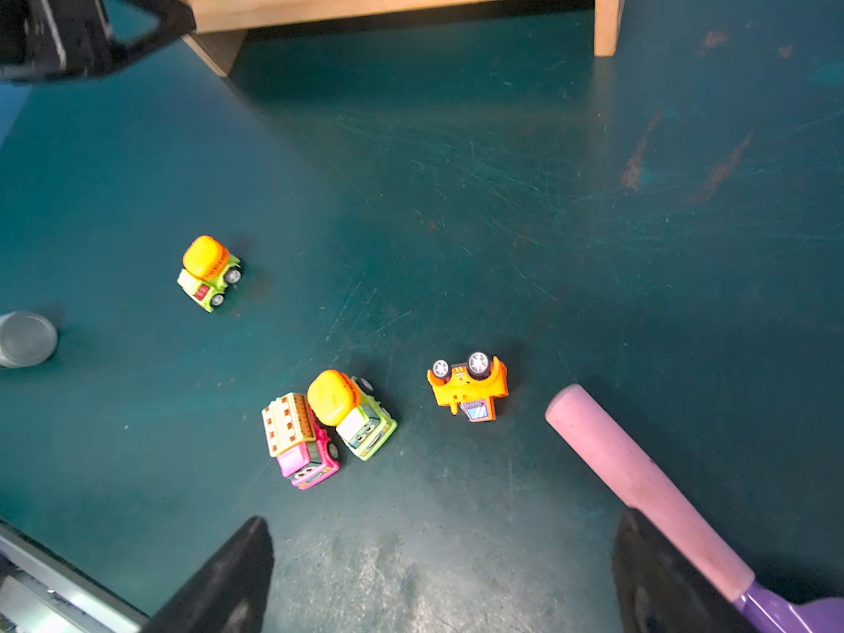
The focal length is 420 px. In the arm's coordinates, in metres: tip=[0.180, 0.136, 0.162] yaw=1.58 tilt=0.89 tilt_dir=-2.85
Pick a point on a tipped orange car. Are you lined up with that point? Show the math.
Tipped orange car: at (467, 384)
Where the gripper would land, going straight down: (517, 497)
Gap right in the picture ≈ -0.018 m
Gap up in the picture ≈ 0.056 m
Picture right, in the arm's axes = (cos(yaw), sin(yaw)) = (cos(1.58), sin(1.58)) = (-0.009, 1.000)
Picture up, in the arm's axes = (-sin(yaw), cos(yaw)) = (-1.000, -0.009)
Move = gap right × picture right + gap up × picture up = -0.018 × (-0.009, 1.000) + 0.056 × (-1.000, -0.009) = (-0.056, -0.019) m
New position = tip + move = (0.180, 0.136) + (-0.056, -0.019) = (0.124, 0.117) m
Distance to move = √((-0.056)² + (-0.019)²) = 0.059 m
Lined up (within 0.02 m)? 0.059 ≥ 0.02, so no
